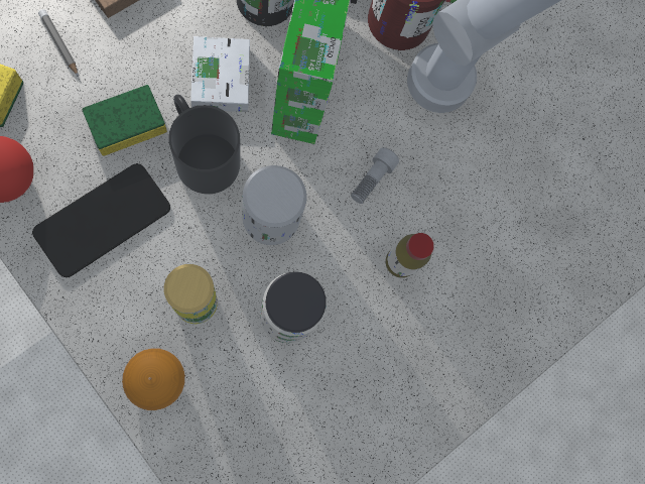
Checking the mug at (x=205, y=147) against point (x=530, y=0), the one with less depth is point (x=530, y=0).
Checking point (x=495, y=116) against the can at (x=273, y=204), the one with less depth is the can at (x=273, y=204).
Checking point (x=427, y=9) against the box at (x=307, y=68), the one with less depth is the box at (x=307, y=68).
From where the picture was taken, the bottle at (x=409, y=254) is about 84.6 cm away.
The vector from the box at (x=307, y=68) to the can at (x=273, y=204) has a length of 15.8 cm.
The mug at (x=205, y=147) and point (x=530, y=0) sit about 44.4 cm from each other.
The photo places point (x=16, y=306) at a depth of 163.9 cm.
